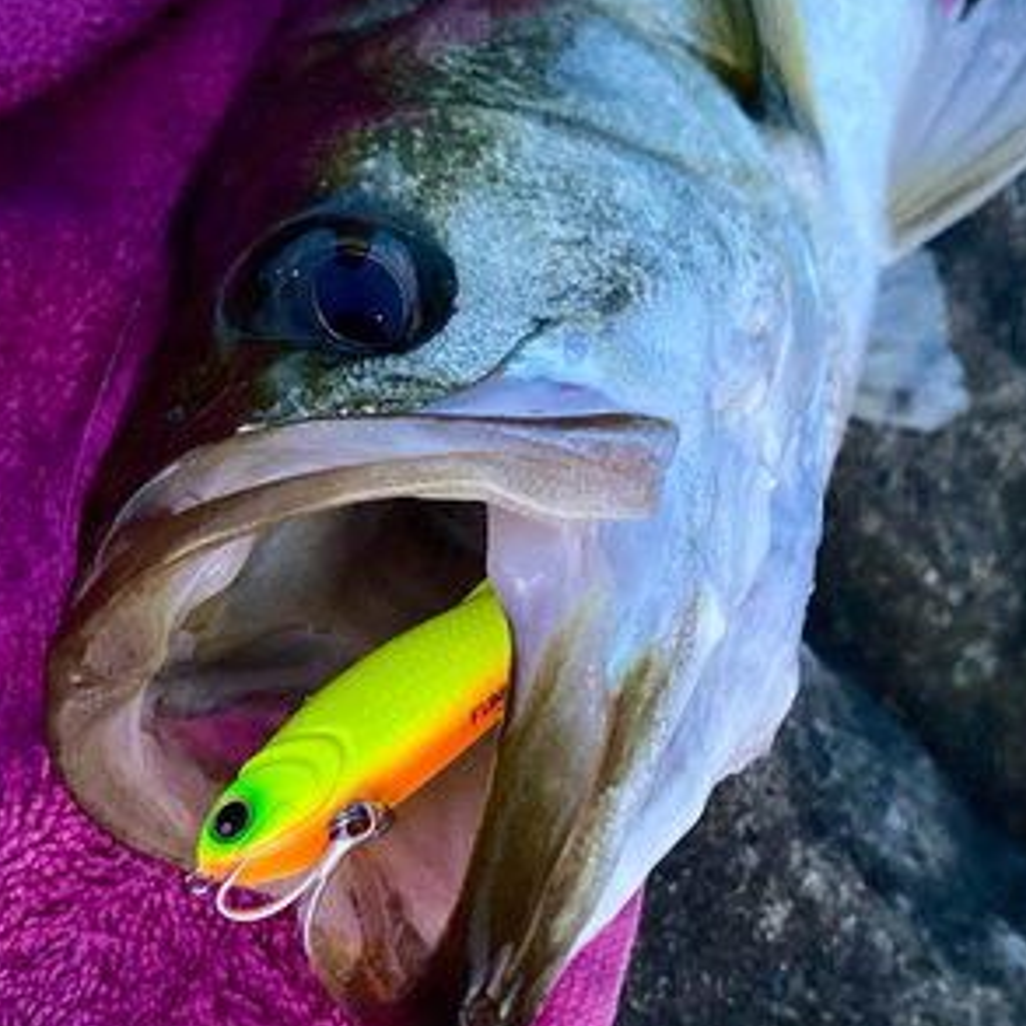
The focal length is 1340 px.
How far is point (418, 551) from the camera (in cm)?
21.1
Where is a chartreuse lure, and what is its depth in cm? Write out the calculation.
Pixel: (358, 754)
Edges: (201, 887), (502, 618)
Apparent size = sqrt((502 - 201)^2 + (887 - 618)^2) = 404 px
Physical size ≈ 5.2 cm
Depth = focal length * physical size / apparent size = 1340 * 5.2 / 404 = 17.2 cm
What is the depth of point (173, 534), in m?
0.16
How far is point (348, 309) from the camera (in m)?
0.19
